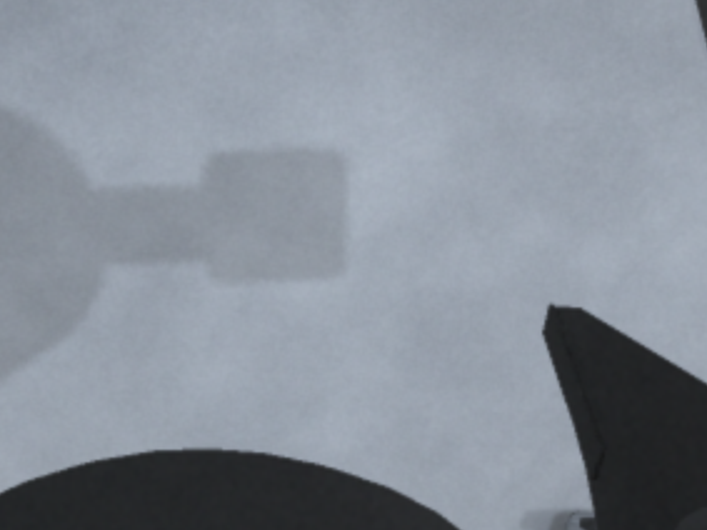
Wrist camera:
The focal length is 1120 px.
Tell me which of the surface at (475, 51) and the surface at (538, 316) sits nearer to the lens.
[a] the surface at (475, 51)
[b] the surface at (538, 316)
a

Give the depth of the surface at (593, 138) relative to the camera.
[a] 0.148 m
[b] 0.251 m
b

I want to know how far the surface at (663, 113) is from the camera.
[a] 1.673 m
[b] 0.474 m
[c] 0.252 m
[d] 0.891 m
c

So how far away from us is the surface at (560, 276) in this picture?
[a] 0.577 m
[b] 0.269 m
b

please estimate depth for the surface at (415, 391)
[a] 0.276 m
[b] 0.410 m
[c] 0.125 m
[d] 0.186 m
a

